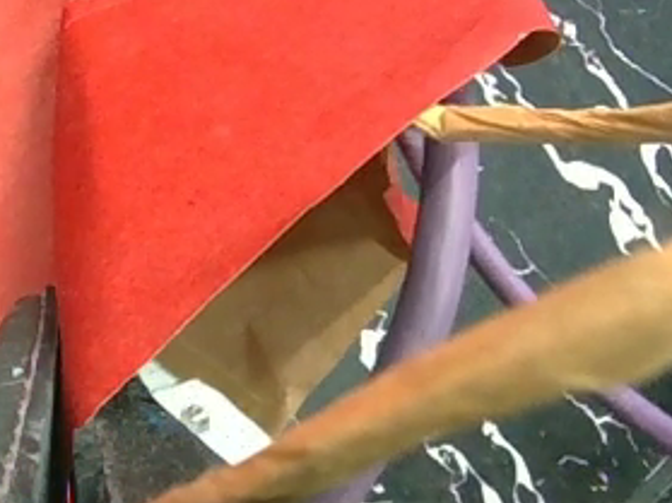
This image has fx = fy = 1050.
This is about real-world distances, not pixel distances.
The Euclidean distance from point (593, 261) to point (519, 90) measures 0.078 m.
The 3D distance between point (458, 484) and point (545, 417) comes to 0.050 m.
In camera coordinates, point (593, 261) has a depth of 0.467 m.
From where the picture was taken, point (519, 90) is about 0.474 m away.
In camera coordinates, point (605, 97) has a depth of 0.498 m.
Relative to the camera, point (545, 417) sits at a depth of 0.433 m.
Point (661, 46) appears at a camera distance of 0.525 m.
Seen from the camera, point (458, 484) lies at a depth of 0.405 m.
